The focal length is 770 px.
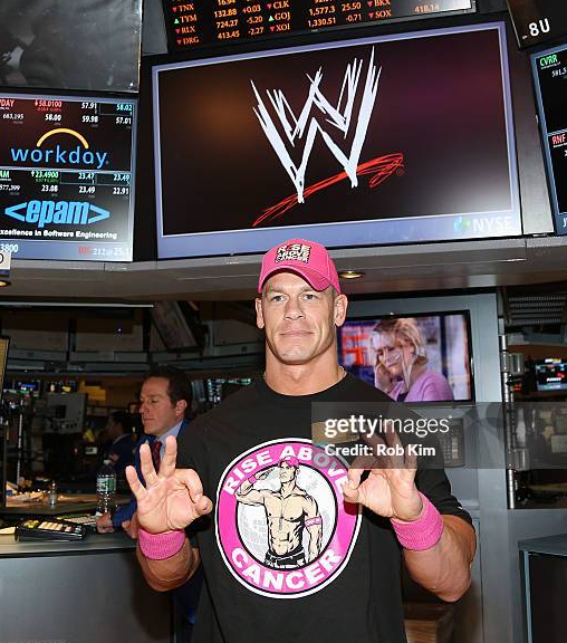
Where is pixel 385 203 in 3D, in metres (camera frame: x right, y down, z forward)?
(0.44, -0.51, 3.35)

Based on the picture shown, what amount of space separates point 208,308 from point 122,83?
16.4ft

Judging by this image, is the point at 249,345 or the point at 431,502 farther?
the point at 249,345

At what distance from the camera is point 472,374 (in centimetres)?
427

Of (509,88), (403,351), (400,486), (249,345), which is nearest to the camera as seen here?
(400,486)

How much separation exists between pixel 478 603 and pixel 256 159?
99.9 inches

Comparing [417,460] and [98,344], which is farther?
[98,344]

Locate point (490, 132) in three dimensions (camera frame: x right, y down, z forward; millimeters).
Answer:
(878, -802, 3276)

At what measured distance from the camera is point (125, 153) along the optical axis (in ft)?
12.2

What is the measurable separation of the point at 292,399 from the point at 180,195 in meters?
1.92

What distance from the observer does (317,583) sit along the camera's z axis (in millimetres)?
1744

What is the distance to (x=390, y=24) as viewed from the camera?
3.42 metres

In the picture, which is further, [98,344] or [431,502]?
[98,344]

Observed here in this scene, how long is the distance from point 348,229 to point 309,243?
1358 mm

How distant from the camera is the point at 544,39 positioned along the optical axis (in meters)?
3.20

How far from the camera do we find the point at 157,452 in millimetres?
4068

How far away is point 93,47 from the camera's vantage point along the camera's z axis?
3803 millimetres

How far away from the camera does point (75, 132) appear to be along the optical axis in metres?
3.71

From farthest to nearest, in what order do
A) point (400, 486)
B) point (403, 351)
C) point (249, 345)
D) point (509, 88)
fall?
point (249, 345)
point (403, 351)
point (509, 88)
point (400, 486)

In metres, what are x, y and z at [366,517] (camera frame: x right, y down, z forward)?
(0.20, 0.46, 1.81)

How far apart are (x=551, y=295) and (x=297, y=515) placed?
10.4ft

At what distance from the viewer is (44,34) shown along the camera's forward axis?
12.6 feet

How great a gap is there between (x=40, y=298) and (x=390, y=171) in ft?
7.51
